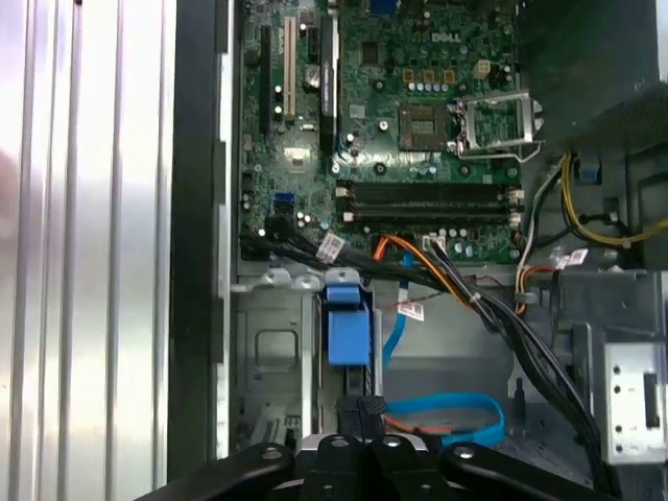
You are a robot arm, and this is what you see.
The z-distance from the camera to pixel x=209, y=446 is 7.5 inches.
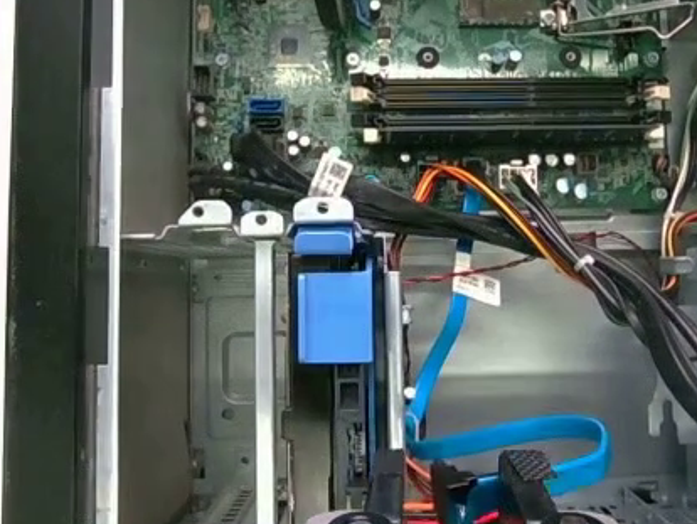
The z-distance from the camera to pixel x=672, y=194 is 12.6 inches.
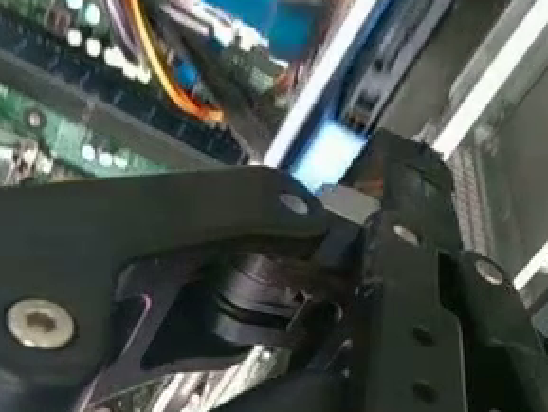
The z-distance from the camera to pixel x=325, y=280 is 4.7 inches.
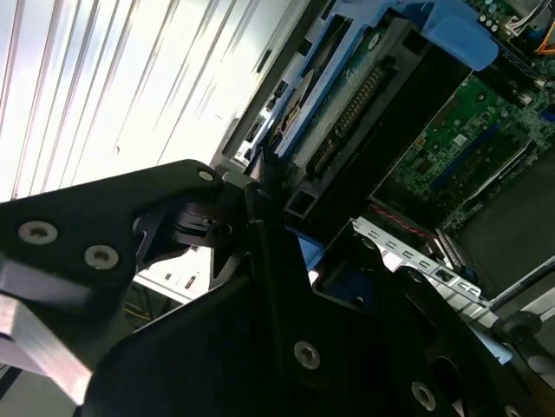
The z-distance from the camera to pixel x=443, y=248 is 17.6 inches.
